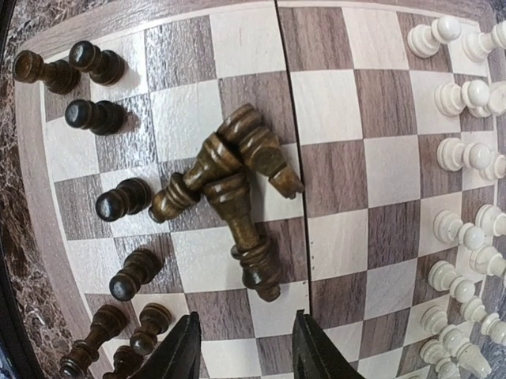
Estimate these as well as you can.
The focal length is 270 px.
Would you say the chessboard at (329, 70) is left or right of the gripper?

right

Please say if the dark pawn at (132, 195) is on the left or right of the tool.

left

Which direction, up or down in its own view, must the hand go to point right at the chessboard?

up

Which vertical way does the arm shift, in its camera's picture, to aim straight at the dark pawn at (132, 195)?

up

